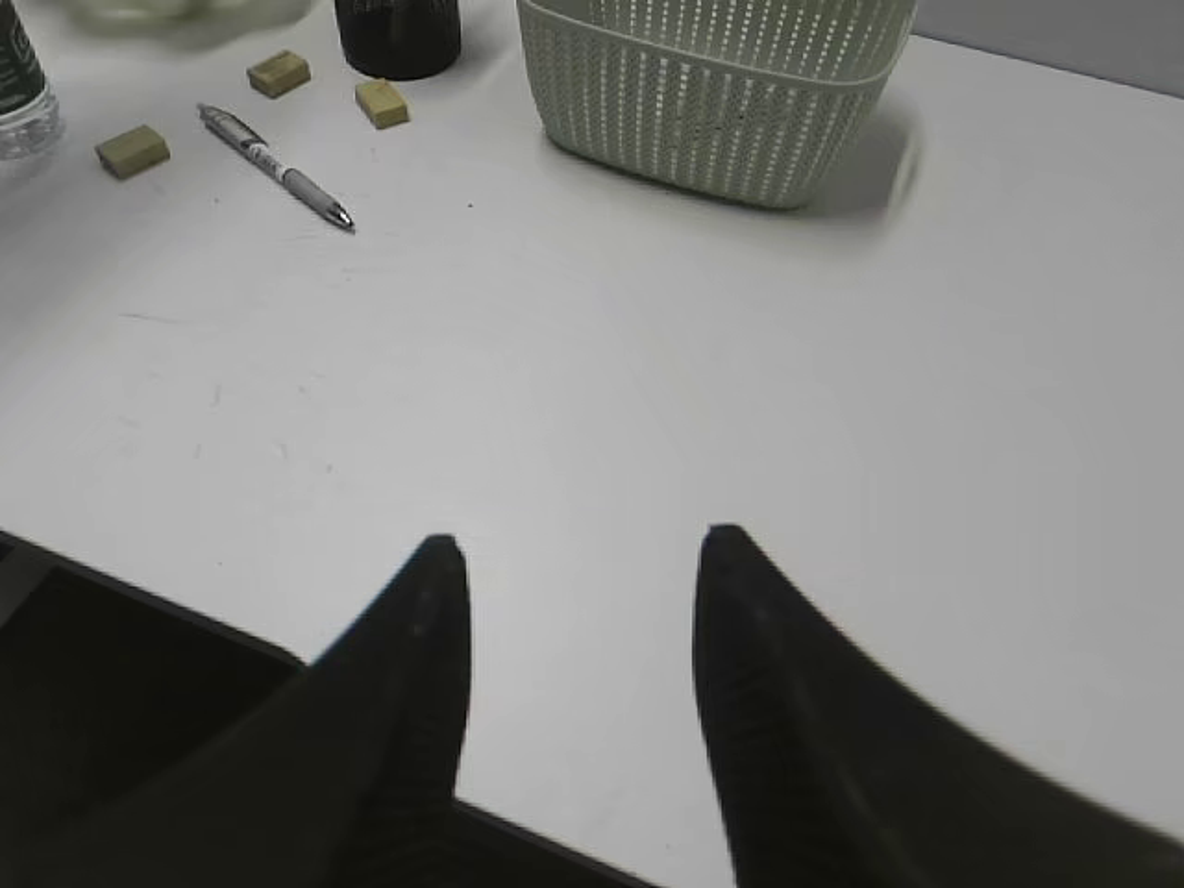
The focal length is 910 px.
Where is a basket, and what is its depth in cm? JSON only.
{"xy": [713, 76], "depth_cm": 45.2}
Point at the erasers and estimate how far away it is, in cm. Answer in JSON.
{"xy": [132, 150], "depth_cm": 51.3}
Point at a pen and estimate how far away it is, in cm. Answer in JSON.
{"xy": [272, 161], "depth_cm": 52.0}
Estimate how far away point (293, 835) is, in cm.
6.0
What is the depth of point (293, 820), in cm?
6.2
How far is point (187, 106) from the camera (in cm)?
55.8
